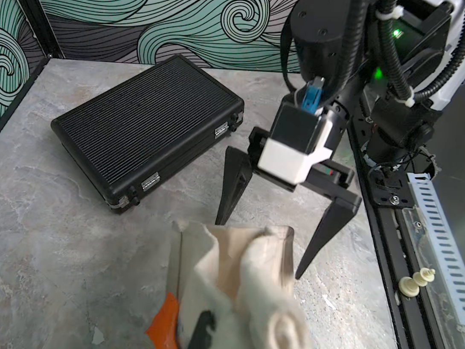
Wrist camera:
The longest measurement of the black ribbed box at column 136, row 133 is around 0.293 m.
